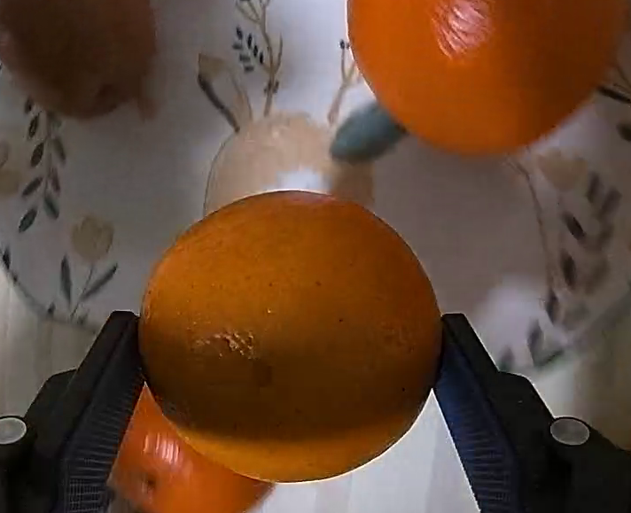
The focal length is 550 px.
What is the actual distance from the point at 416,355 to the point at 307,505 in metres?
0.11

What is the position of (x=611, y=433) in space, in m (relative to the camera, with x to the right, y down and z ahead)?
(0.098, 0.062, 0.158)

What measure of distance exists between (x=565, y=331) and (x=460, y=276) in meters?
0.04

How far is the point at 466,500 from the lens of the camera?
0.17m

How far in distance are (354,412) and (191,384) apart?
3.1 centimetres

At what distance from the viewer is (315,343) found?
9.7 centimetres

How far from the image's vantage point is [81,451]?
0.251 feet

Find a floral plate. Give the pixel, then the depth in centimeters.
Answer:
(627, 289), 13.5 centimeters

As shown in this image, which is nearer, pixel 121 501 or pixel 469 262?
pixel 469 262

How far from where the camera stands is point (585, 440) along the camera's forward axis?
0.07 m

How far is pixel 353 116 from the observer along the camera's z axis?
182 mm

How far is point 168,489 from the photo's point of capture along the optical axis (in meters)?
0.15

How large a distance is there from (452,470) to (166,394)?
11.3cm

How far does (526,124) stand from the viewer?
0.409 ft

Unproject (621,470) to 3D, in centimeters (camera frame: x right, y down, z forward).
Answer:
(4.5, 3.3, 6.7)

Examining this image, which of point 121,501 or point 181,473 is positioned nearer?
point 181,473

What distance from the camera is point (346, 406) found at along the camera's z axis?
0.10 metres

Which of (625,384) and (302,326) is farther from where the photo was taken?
(625,384)
